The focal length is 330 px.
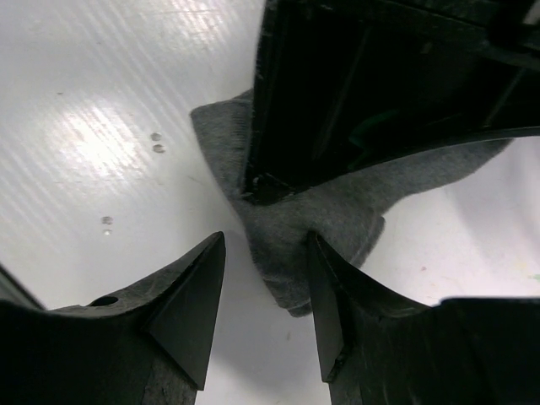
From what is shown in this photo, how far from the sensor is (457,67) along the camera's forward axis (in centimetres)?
8.2

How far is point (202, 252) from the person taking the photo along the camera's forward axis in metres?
0.117

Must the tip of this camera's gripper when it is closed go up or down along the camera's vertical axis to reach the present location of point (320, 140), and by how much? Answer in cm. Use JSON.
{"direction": "up", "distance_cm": 3.8}

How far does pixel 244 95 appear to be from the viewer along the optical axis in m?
0.147

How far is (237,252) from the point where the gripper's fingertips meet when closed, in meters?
0.018

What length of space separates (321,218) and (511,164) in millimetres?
115

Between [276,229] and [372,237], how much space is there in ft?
0.171

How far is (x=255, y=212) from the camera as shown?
0.150 meters

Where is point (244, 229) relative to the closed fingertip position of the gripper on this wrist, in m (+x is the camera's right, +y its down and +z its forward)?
(-0.010, -0.005, 0.008)

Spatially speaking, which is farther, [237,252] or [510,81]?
[237,252]

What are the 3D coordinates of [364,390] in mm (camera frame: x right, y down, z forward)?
(17, 37, 64)

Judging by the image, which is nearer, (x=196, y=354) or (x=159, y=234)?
(x=196, y=354)

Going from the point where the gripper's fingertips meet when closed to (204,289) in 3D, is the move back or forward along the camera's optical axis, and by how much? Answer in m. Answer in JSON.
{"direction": "back", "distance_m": 0.038}

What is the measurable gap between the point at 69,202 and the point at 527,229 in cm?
24.0

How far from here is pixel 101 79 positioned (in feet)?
0.446

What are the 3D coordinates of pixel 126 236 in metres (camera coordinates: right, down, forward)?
(-0.067, 0.016, 0.148)

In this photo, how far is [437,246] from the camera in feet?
0.593

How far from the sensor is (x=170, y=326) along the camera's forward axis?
78mm

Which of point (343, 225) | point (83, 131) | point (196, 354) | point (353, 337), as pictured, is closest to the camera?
point (353, 337)

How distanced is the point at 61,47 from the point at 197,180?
7.5 cm

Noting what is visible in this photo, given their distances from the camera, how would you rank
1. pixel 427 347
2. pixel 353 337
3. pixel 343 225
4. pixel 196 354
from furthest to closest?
pixel 343 225, pixel 196 354, pixel 353 337, pixel 427 347

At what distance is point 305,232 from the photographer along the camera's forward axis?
0.511 feet

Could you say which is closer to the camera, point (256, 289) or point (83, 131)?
point (83, 131)

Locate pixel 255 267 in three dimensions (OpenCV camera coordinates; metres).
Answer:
(-0.011, 0.033, 0.162)

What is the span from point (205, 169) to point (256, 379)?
0.111 meters

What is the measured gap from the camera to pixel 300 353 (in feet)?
0.572

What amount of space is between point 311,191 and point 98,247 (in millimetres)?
99
